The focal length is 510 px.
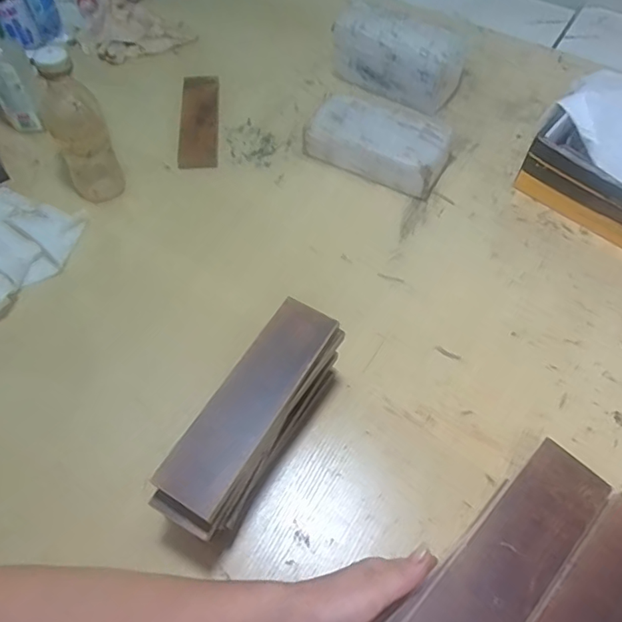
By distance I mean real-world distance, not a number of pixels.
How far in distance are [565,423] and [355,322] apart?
0.27m

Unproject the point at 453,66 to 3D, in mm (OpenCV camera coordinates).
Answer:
(227, -390, 806)

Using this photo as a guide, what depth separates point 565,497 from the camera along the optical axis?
0.40 meters

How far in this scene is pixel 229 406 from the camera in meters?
0.46

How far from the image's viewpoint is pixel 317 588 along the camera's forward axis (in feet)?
1.25

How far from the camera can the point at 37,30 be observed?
0.88 metres

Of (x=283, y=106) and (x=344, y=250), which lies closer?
(x=344, y=250)

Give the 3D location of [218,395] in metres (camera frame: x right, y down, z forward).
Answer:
(-0.085, 0.078, 0.465)

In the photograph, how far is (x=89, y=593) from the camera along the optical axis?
1.081 ft

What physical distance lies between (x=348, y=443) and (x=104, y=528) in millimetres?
398

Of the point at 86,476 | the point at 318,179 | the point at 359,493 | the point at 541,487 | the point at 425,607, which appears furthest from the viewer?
the point at 318,179

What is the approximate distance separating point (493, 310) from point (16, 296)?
2.020 feet

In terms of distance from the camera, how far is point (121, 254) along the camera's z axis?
0.73m

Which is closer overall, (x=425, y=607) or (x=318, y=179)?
(x=425, y=607)

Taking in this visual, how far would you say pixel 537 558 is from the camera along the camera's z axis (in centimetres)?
37.5

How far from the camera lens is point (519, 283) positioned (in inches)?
26.92

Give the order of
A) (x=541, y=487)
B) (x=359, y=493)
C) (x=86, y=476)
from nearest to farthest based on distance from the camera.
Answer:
(x=541, y=487) < (x=359, y=493) < (x=86, y=476)

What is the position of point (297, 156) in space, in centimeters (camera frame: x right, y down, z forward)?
(-2.2, -24.4, 80.0)

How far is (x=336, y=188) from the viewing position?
2.528ft

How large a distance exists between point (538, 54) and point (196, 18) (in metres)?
0.66

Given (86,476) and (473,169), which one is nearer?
(86,476)

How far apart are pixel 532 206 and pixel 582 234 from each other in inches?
3.15

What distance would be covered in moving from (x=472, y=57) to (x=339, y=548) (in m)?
0.87
